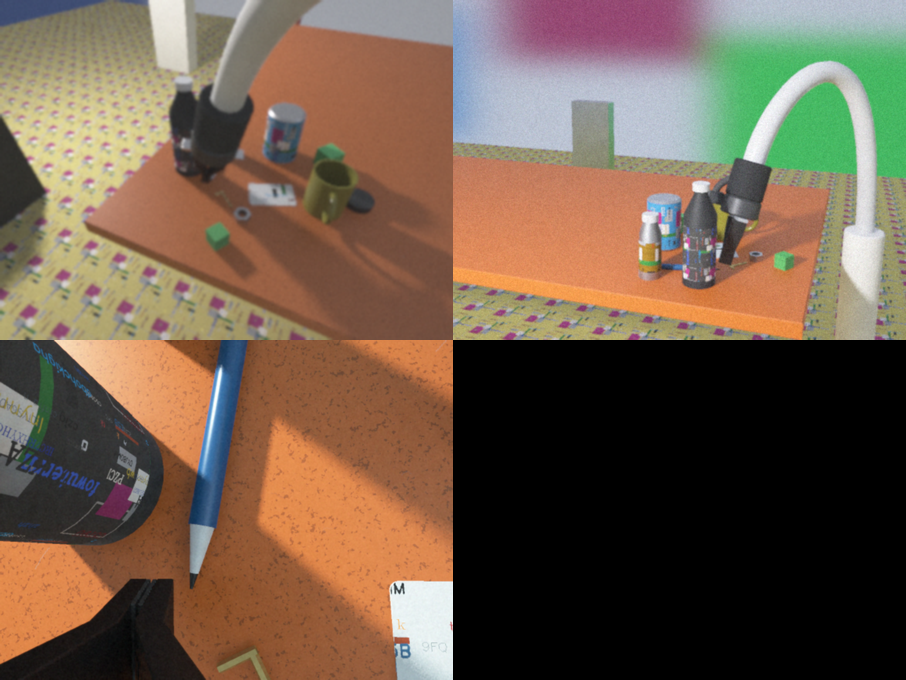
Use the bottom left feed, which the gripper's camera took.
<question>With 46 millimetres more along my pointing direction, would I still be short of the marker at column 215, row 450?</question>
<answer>no</answer>
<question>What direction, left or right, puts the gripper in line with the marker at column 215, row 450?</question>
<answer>right</answer>
